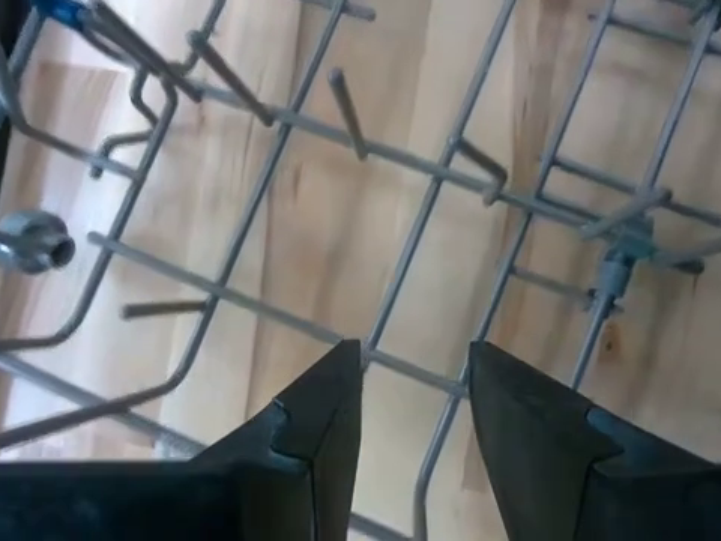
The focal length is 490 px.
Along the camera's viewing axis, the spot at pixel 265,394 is 0.205m out.
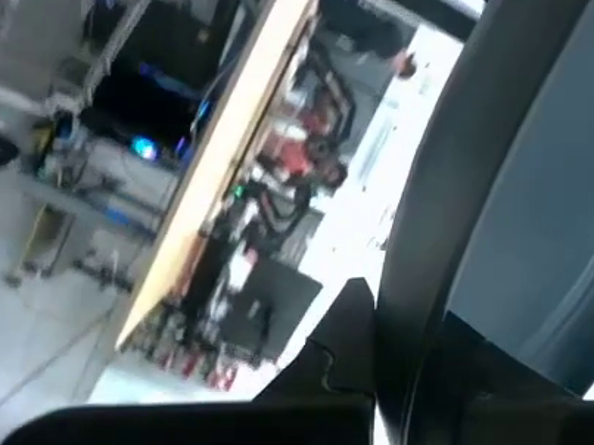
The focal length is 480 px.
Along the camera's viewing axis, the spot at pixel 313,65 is 2.819m out.
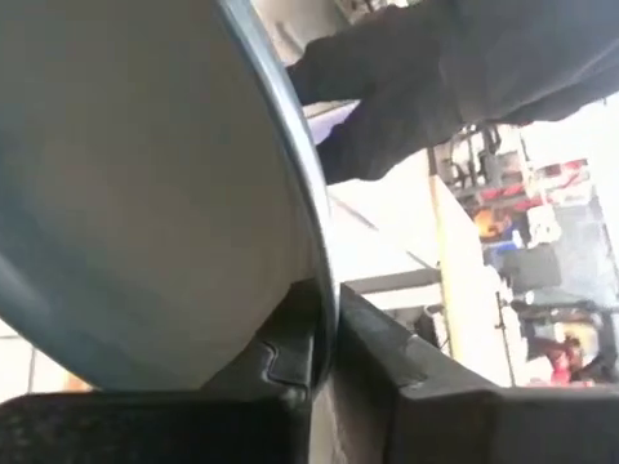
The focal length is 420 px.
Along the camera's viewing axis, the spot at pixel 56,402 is 0.034m out.
